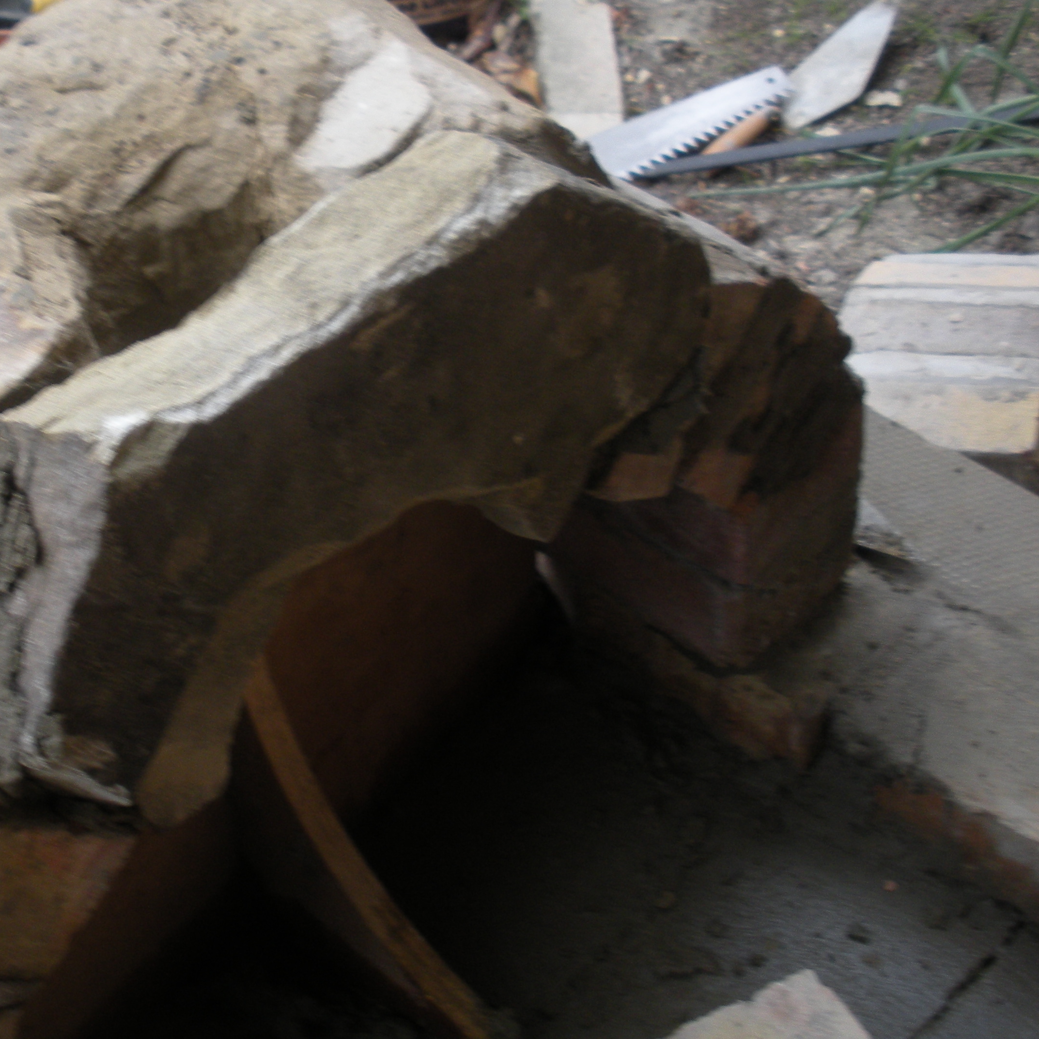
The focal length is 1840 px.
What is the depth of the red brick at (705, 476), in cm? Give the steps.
Edges: (816, 297), (651, 630)
Physical span ≈ 23.3 cm
Apparent span = √((816 − 651)² + (630 − 297)²) = 372 px
Depth = focal length × physical span / apparent span = 1840 × 23.3 / 372 = 115.2 cm
